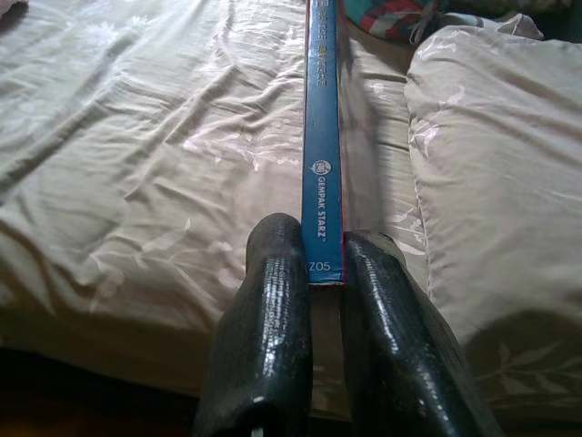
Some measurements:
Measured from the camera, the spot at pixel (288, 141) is 57.3 cm away.
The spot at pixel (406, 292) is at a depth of 6.7 cm.
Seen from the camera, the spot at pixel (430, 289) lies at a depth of 38.3 cm.
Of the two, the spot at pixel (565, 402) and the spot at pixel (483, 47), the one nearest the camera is the spot at pixel (565, 402).
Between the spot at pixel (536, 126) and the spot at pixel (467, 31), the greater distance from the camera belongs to the spot at pixel (467, 31).
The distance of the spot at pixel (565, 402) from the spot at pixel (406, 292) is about 39.7 cm.
